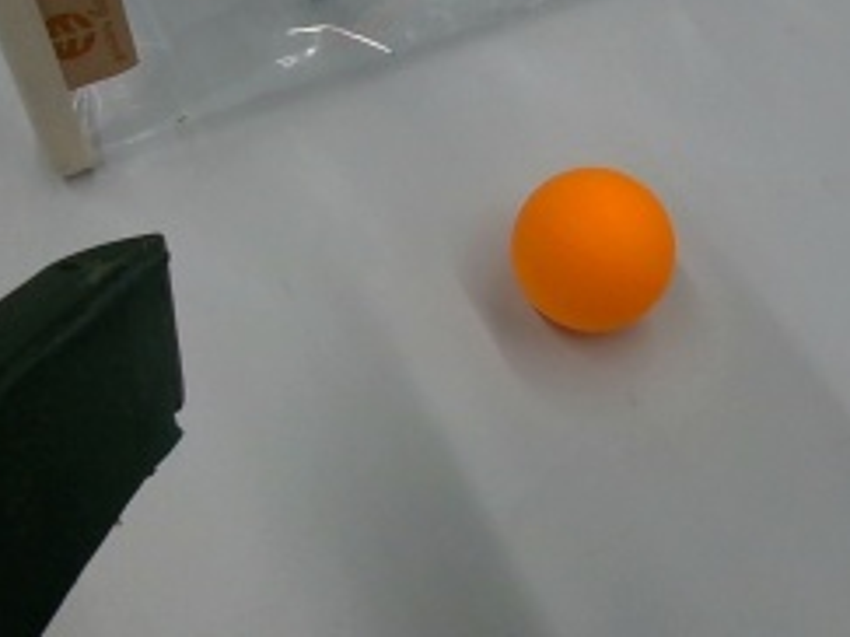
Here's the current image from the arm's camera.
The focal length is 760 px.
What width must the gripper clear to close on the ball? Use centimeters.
3.8
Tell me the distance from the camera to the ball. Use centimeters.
17.0
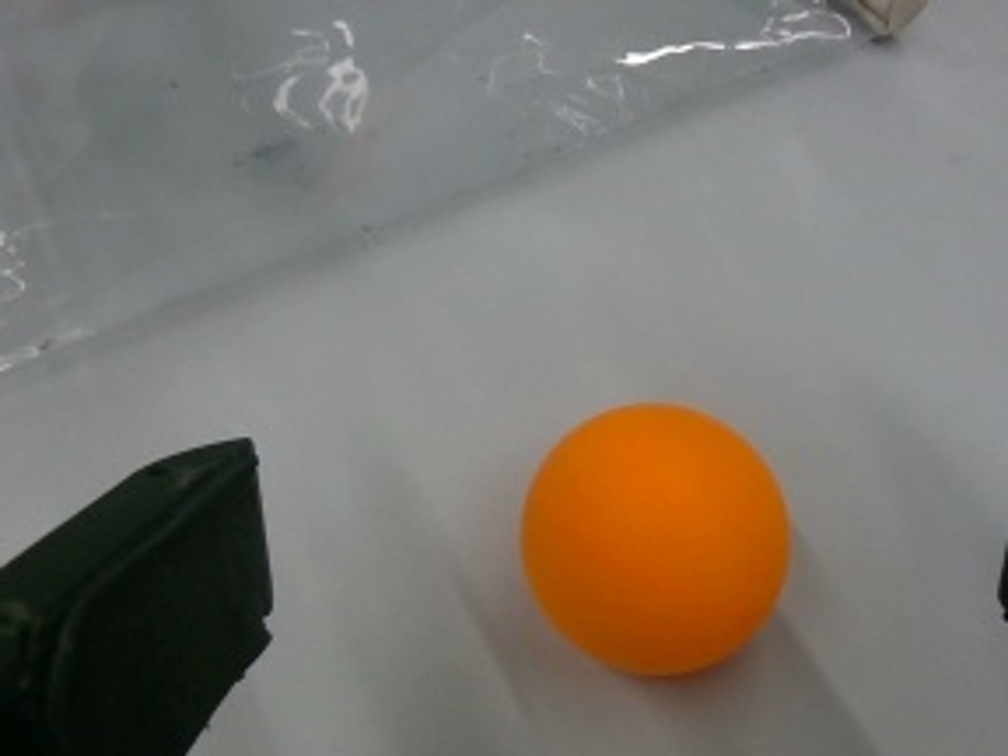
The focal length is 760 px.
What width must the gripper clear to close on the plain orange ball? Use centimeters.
3.8
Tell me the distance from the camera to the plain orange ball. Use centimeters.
9.7
